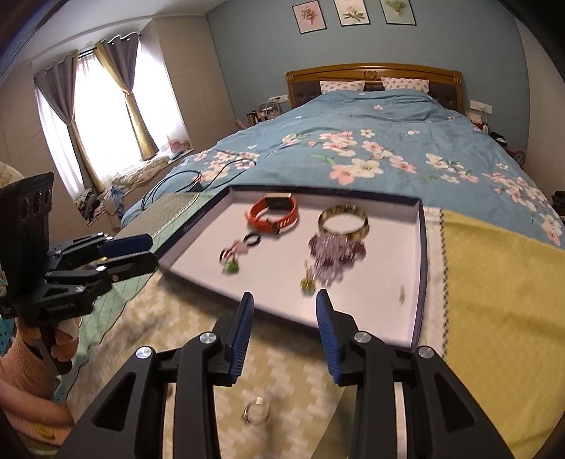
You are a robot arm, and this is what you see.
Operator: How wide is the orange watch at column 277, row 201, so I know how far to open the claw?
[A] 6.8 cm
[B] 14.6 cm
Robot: [A] 6.8 cm
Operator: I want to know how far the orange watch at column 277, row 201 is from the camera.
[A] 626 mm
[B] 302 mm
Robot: [B] 302 mm
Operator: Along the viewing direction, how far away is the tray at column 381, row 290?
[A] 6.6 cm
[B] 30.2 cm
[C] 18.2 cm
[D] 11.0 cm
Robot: [C] 18.2 cm
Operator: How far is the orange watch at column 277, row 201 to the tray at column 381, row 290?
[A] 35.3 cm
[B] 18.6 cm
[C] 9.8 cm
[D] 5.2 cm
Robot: [B] 18.6 cm
